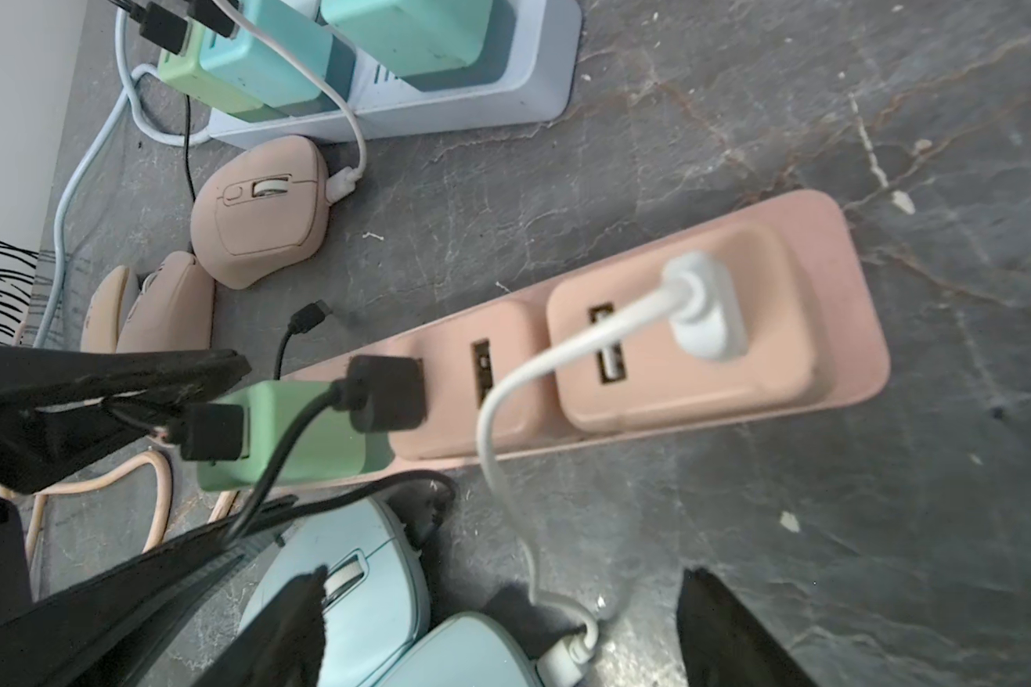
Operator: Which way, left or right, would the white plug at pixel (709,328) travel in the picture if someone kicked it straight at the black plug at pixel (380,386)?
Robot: left
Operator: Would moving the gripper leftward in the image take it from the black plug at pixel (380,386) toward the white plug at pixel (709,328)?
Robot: no
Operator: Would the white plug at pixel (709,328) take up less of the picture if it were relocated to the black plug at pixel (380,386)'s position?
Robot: yes
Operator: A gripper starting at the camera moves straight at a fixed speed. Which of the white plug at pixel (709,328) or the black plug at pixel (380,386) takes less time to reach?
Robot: the white plug
